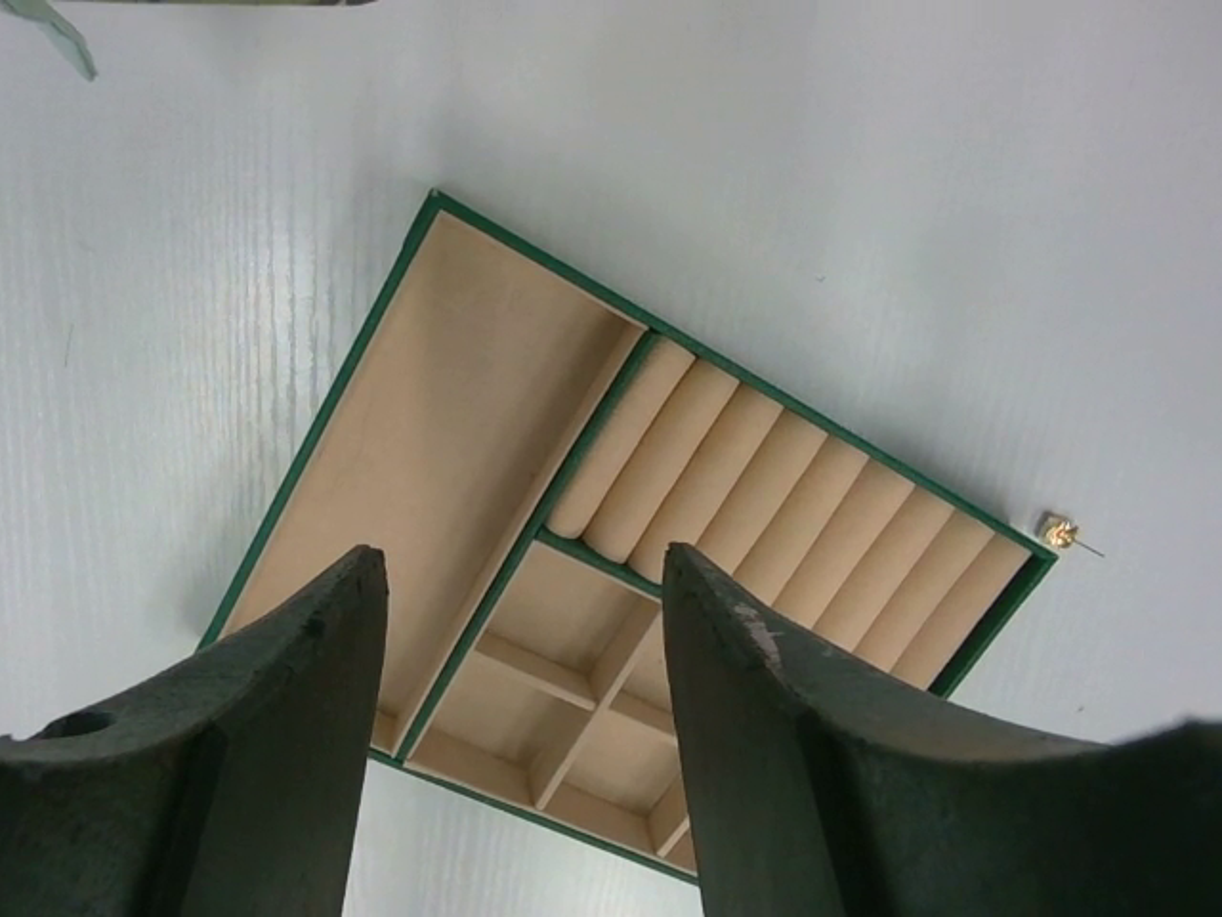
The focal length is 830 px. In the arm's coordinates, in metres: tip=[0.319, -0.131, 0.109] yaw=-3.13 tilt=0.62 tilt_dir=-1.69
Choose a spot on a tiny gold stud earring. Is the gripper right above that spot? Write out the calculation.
Tiny gold stud earring: at (1062, 533)
Where the gripper would land: (493, 437)
Gap right in the image ≈ 0.190 m
Gap up in the image ≈ -0.039 m
Image right, in the arm's axes = (cos(yaw), sin(yaw)) = (cos(-3.13), sin(-3.13)) = (-1.000, -0.012)
Image up, in the arm's axes = (-sin(yaw), cos(yaw)) = (0.012, -1.000)
Move = gap right × image right + gap up × image up = 0.190 × (-1.000, -0.012) + (-0.039) × (0.012, -1.000) = (-0.190, 0.037) m
Target = tip + move = (0.319, -0.131) + (-0.190, 0.037) = (0.129, -0.094) m
Distance to move = √((-0.190)² + 0.037²) = 0.194 m
Lined up (within 0.02 m)? 0.194 ≥ 0.02, so no
